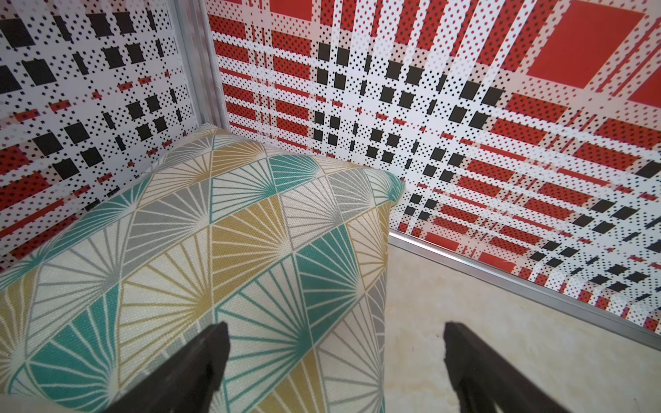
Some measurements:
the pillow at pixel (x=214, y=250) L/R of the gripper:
left
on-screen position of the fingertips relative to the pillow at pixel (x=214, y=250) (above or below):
below
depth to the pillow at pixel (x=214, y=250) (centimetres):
20.4
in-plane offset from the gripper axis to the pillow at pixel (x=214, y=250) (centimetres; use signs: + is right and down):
-10.6, 3.8
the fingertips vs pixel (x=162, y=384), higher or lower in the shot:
higher
